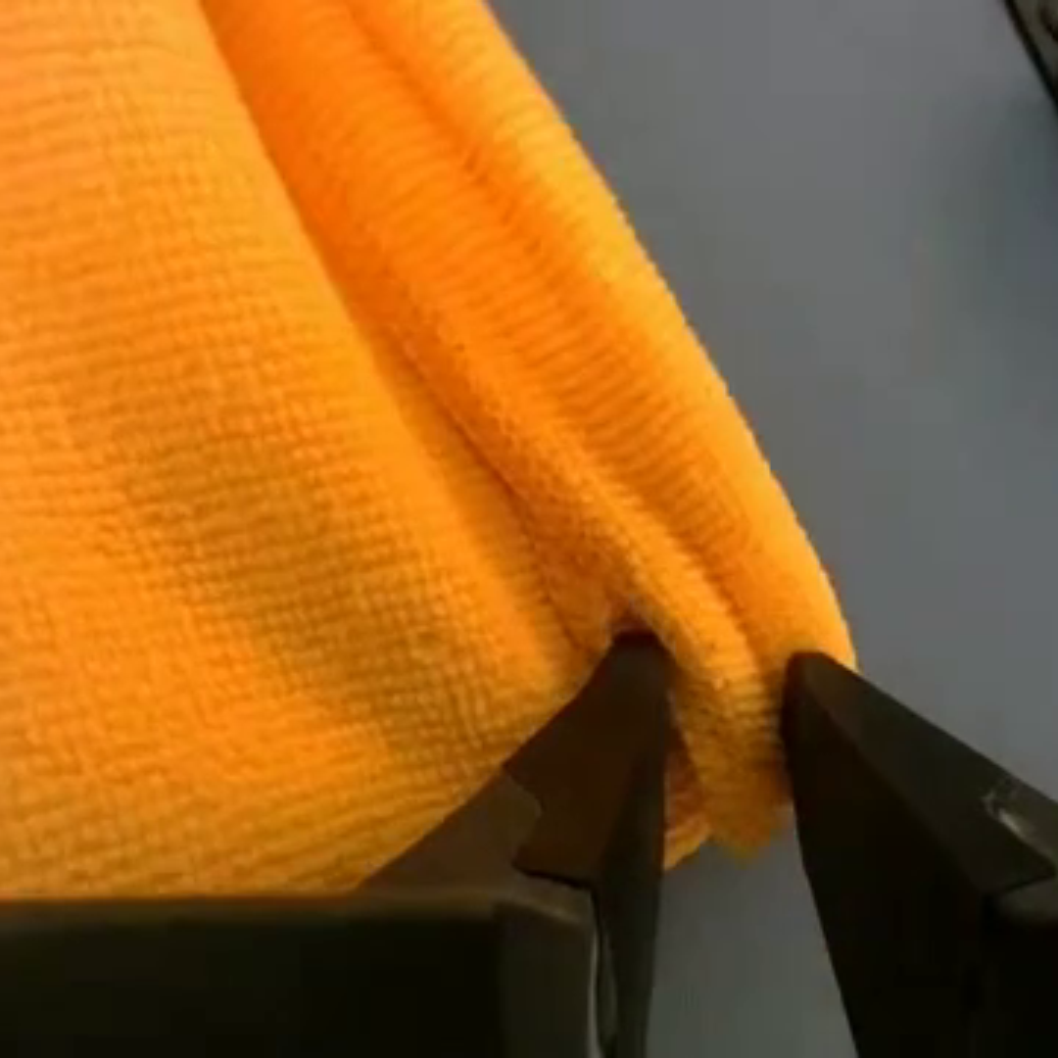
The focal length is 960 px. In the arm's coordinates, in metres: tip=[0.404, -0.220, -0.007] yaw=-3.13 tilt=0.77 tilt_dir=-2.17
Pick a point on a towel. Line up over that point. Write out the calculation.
Towel: at (221, 442)
Going straight down, the gripper lands at: (725, 702)
Gap right in the image ~ -0.055 m
Gap up in the image ~ 0.028 m
Image right, in the arm's axes = (cos(yaw), sin(yaw)) = (cos(-3.13), sin(-3.13)) = (-1.000, -0.012)
Image up, in the arm's axes = (-sin(yaw), cos(yaw)) = (0.012, -1.000)
Move = gap right * image right + gap up * image up = -0.055 * (-1.000, -0.012) + 0.028 * (0.012, -1.000) = (0.055, -0.027) m
Target = tip + move = (0.404, -0.220) + (0.055, -0.027) = (0.459, -0.247) m
Length of the move = sqrt(0.055**2 + (-0.027)**2) = 0.061 m
Lined up before the move (within 0.02 m)? 0.061 >= 0.02, so no
